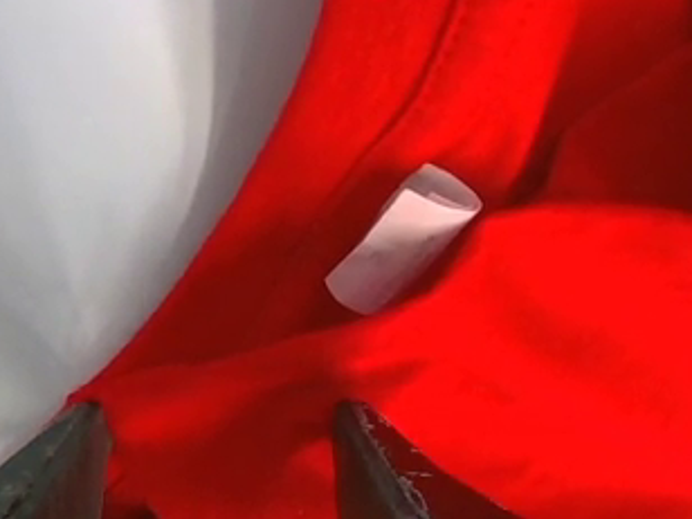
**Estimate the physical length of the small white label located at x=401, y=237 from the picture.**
It comes to about 1.1 inches.

